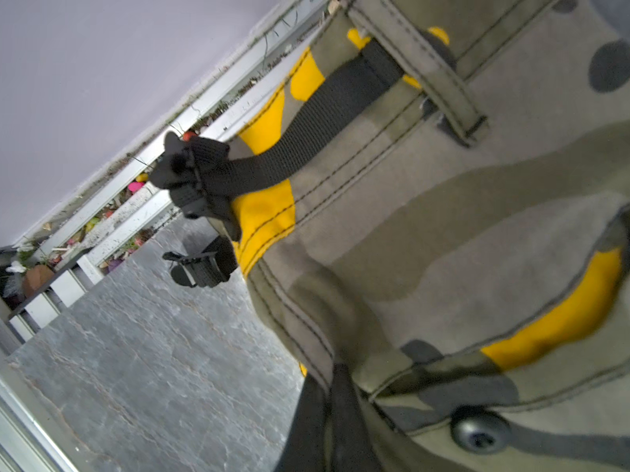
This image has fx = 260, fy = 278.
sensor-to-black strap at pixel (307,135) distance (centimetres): 10.3
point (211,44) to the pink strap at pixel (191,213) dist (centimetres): Not in the image
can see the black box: 0
